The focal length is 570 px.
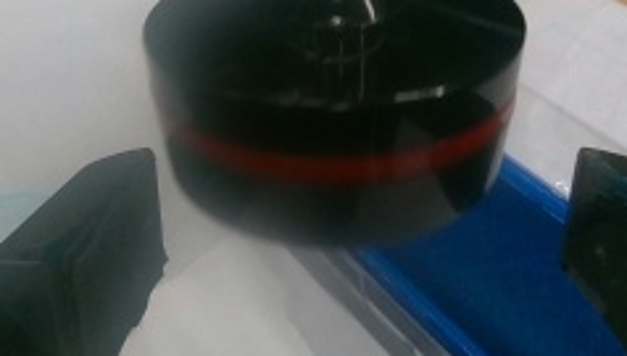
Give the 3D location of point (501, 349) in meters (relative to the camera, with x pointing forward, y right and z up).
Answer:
(0.167, 0.055, -0.050)

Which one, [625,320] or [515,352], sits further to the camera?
[515,352]

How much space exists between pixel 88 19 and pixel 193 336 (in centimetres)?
19.7

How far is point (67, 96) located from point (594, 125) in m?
0.237

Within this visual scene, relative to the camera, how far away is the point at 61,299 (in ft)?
0.211

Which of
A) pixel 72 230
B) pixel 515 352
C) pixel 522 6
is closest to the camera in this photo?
pixel 72 230

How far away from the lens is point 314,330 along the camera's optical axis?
0.182m

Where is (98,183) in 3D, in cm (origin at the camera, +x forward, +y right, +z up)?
(8.0, -3.0, -0.1)

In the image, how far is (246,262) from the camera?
0.195 metres

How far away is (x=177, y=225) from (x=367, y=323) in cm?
7.6

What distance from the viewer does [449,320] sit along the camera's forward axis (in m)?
0.173

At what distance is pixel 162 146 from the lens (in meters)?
0.236

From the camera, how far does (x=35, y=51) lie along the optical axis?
0.275 metres

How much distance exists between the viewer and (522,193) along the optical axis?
0.215 m

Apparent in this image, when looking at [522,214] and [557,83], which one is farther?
[557,83]

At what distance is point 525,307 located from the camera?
179 mm

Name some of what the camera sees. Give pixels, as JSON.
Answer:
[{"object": "red band", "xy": [335, 170]}]

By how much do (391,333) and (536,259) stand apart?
0.183 ft
